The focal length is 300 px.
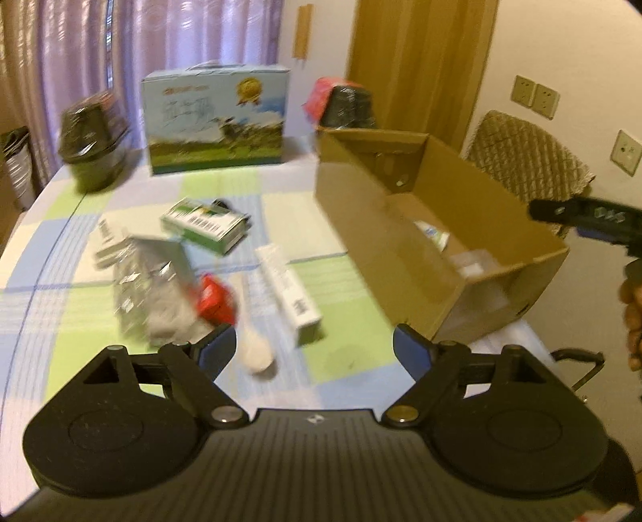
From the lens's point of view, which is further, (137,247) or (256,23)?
(256,23)

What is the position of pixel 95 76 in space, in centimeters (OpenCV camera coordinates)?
(-103.0, -84.1, 91.7)

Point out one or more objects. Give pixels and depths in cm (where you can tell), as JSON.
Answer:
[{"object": "foil pouch", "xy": [155, 285], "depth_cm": 26.3}, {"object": "red packet", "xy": [215, 299], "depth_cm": 29.3}, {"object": "green-and-white carton", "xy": [203, 225], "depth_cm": 38.1}, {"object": "long white box", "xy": [291, 295], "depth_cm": 30.4}, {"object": "checked tablecloth", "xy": [52, 321]}]

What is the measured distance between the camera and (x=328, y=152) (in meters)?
0.43

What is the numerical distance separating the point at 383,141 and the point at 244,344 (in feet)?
1.27

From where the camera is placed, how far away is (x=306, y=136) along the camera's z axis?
746mm

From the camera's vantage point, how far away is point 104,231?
33.6 cm

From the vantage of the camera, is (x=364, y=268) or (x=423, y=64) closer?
(x=364, y=268)

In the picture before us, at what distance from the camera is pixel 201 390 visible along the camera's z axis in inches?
2.69

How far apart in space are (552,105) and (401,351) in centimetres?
89.7

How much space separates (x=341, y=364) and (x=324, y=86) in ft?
1.73

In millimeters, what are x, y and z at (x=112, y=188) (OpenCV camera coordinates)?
(-401, -133, 480)

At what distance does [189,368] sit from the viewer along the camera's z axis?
79mm

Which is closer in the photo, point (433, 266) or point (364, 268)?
point (433, 266)

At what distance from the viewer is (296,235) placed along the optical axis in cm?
43.8

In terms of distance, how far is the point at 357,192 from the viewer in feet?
1.18

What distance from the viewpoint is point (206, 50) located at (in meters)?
1.08

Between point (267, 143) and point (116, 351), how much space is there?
1.795 ft
